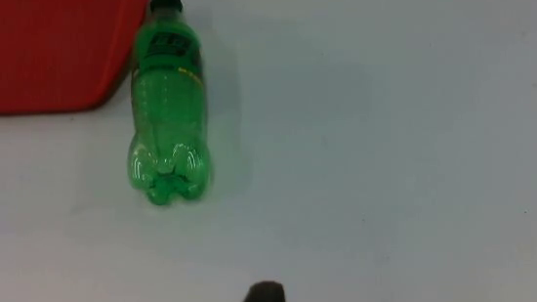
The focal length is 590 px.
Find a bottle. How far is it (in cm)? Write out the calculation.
Pixel: (168, 154)
Edge pixels: (132, 96), (204, 96)
Size in pixels = 204 - 132 = 72 px
True size ≈ 5.8 cm
Depth = focal length · true size / size in pixels = 590 · 5.8 / 72 = 47.5 cm
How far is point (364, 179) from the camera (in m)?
0.487
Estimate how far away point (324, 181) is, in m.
0.487
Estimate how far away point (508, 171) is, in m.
0.490
